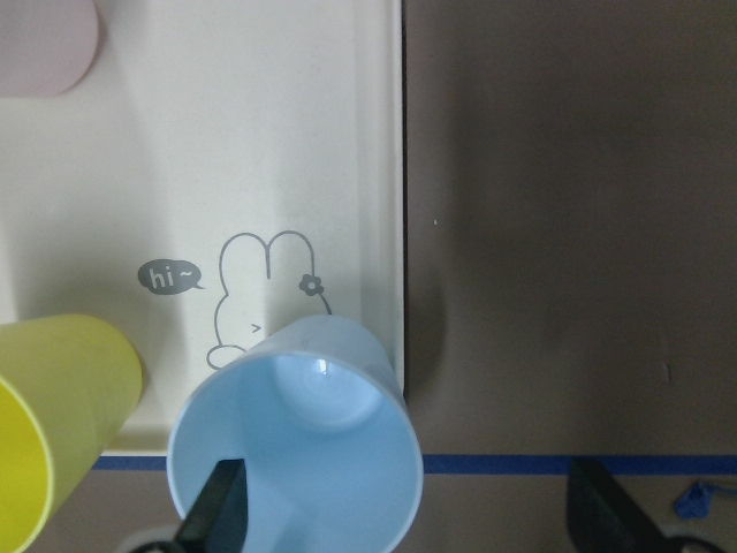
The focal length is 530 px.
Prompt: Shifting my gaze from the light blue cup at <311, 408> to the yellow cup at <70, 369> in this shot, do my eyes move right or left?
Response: Left

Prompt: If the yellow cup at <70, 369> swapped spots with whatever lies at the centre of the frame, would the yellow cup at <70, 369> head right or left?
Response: Right

